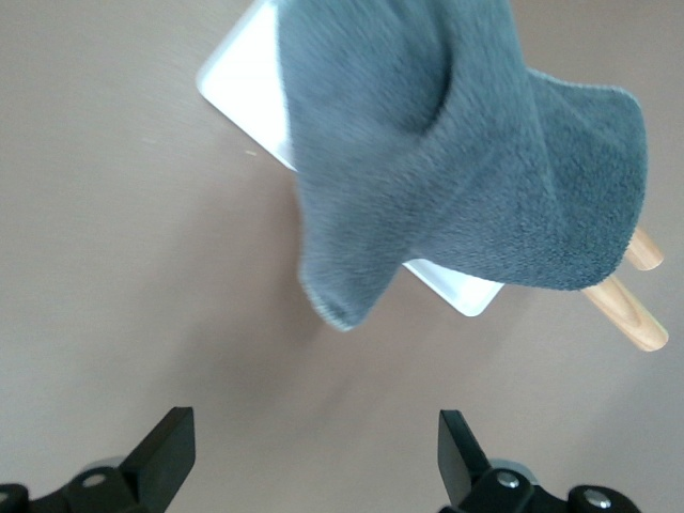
- Please estimate how far the surface at 620,210 lies from the towel at 449,160.
- Just about 2.6 in.
- Please estimate how far the surface at 207,341 lies from the surface at 177,76.
- Just about 6.1 in.
- Please estimate how far the surface at 477,483 lies from the surface at 581,339.
- Just about 10.9 in.
- Please estimate how far the surface at 418,294 lies from the surface at 459,96.
- Just about 7.2 in.
